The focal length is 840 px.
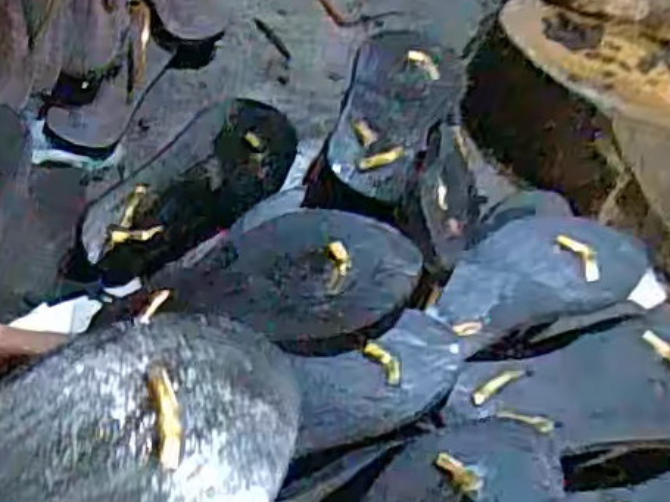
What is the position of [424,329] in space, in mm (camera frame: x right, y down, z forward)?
(54, 51, 610)

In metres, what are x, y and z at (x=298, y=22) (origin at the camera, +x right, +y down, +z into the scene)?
(-0.045, -0.262, 0.971)

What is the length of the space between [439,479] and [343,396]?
0.244 ft

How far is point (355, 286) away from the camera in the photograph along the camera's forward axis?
60.5 cm

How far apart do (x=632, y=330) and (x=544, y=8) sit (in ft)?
1.350

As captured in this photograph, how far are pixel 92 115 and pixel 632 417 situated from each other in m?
0.483

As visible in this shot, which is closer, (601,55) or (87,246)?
(87,246)

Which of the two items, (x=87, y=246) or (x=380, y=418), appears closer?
(x=380, y=418)

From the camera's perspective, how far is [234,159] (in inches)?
29.22

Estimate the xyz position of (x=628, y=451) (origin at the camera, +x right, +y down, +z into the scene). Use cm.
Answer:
(18.1, 12.9, 63.5)

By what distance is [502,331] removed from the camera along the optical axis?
65.8cm

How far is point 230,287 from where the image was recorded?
0.593m

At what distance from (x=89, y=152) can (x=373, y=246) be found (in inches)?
10.90

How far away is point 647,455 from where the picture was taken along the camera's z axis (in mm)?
639

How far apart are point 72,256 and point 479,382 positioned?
1.004 feet

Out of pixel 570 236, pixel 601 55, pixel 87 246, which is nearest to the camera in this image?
pixel 87 246

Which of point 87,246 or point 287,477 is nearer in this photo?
point 287,477

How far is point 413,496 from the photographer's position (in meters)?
0.544

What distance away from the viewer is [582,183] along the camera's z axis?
2.714 ft

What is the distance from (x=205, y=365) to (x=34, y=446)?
276mm

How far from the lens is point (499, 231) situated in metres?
0.705

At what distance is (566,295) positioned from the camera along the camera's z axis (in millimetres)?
695

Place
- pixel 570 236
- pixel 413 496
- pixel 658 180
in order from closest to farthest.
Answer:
pixel 413 496
pixel 570 236
pixel 658 180
